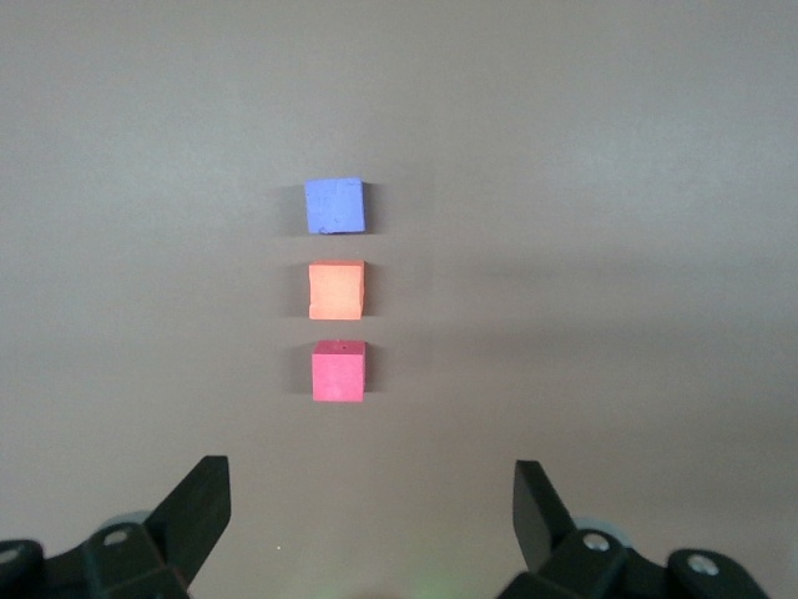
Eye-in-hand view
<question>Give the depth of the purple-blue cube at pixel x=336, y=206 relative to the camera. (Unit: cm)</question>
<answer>54 centimeters</answer>
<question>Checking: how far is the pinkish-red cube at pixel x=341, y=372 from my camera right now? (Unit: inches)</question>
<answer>23 inches</answer>
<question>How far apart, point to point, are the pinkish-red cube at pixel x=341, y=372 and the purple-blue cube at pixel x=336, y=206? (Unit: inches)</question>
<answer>8 inches</answer>
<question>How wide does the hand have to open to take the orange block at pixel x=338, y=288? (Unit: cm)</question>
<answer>6 centimeters</answer>
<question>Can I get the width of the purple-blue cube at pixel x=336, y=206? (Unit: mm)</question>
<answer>65 millimeters</answer>
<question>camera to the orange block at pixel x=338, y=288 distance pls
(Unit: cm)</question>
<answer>56 centimeters</answer>
